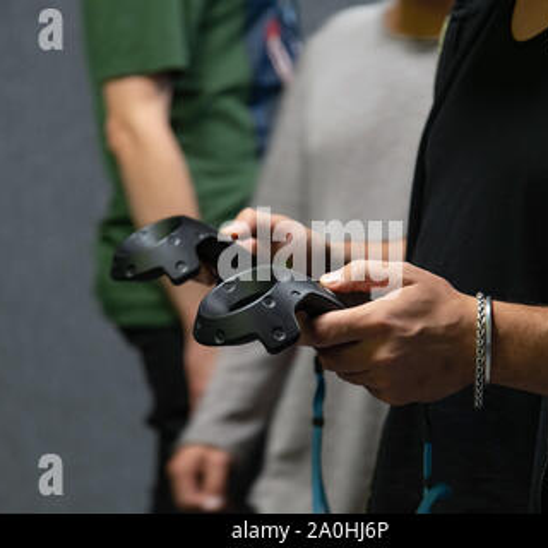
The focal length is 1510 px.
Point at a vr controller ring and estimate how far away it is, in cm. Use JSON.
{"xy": [261, 309], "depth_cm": 96.4}
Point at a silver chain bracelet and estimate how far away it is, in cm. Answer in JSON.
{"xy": [480, 353], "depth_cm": 99.8}
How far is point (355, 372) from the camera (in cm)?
100.5
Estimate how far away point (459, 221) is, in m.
1.159
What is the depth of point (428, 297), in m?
0.983
